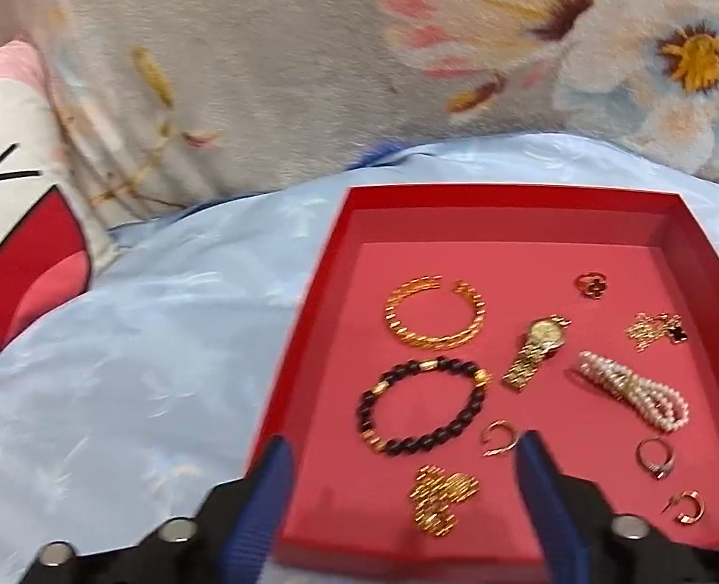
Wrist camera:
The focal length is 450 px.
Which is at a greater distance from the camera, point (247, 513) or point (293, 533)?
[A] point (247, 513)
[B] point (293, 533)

B

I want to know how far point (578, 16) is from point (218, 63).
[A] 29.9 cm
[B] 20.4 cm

A

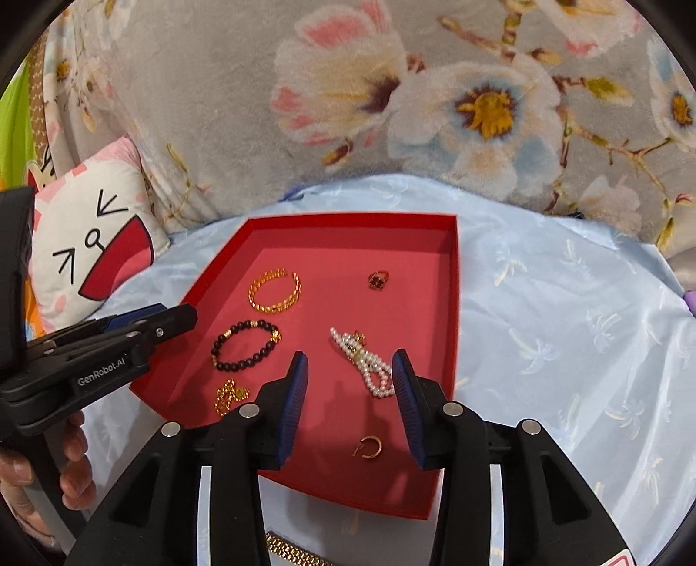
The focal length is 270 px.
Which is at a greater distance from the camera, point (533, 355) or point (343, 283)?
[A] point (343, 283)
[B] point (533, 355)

A

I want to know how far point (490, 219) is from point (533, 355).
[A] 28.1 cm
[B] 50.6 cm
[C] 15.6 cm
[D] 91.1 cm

C

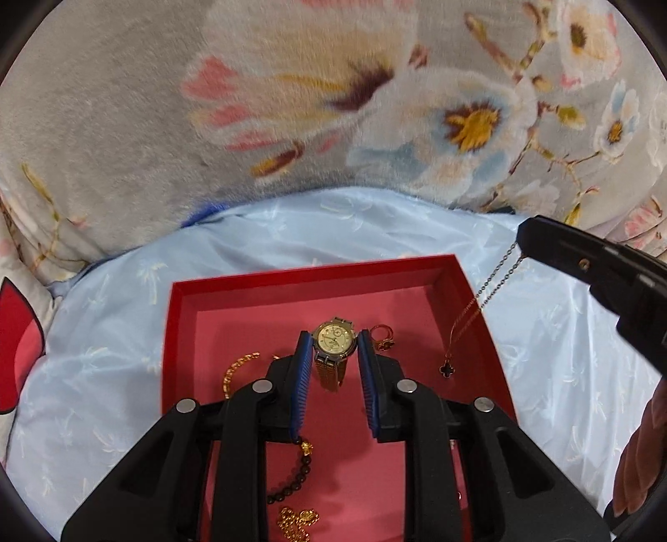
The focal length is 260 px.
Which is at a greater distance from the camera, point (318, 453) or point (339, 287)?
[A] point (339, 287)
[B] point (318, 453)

A

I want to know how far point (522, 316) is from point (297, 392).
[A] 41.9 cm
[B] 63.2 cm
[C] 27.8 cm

C

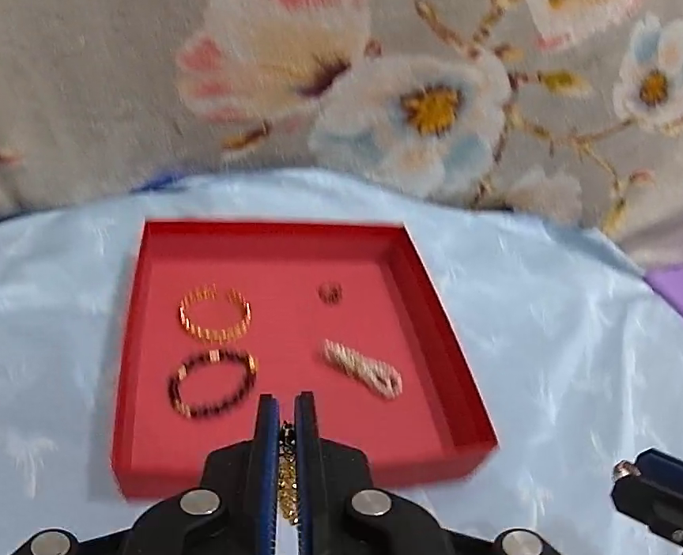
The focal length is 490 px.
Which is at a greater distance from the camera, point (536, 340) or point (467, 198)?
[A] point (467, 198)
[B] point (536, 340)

A

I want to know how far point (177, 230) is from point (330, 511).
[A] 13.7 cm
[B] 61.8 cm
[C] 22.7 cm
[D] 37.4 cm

D

